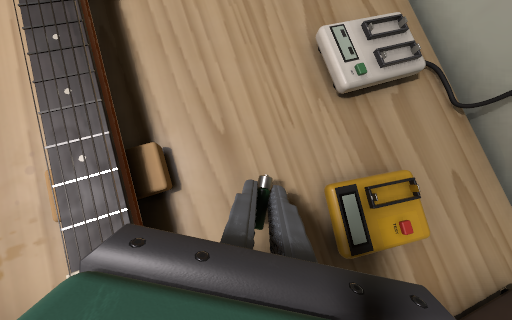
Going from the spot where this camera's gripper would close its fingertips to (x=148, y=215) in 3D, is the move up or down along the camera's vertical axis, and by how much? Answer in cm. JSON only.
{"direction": "down", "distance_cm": 2.5}

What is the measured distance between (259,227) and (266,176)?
4.6 centimetres

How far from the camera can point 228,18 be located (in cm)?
26.1

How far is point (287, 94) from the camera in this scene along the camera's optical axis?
0.25 m

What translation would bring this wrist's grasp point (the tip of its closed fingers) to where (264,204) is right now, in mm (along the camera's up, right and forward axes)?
(-8, 1, -4)

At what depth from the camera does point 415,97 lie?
28.0cm

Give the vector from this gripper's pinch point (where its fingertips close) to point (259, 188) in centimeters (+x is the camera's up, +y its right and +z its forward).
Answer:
(0.6, -0.3, 0.0)

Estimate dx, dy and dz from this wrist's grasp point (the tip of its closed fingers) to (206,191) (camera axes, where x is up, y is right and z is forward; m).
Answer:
(-0.003, -0.060, 0.034)

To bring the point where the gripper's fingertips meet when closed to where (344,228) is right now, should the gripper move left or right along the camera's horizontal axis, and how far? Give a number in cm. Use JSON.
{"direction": "right", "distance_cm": 8.6}

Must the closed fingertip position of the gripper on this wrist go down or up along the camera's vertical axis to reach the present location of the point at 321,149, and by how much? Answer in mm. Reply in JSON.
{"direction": "up", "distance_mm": 45}

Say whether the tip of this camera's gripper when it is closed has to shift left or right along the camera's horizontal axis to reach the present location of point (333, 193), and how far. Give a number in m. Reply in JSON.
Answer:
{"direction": "right", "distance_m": 0.077}

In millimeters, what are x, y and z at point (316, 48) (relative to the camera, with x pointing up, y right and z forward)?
(153, 83, 272)

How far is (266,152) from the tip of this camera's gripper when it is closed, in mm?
66

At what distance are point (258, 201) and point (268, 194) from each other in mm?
11

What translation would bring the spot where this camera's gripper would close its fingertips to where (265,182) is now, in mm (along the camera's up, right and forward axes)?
(11, 2, 0)

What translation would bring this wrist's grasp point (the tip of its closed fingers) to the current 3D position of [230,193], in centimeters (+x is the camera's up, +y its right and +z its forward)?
(-0.5, -3.5, 3.7)

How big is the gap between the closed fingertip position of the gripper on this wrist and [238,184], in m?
0.05

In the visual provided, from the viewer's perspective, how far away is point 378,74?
0.802ft

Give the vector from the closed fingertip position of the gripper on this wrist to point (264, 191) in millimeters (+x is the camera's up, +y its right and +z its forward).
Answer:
(3, 1, -2)
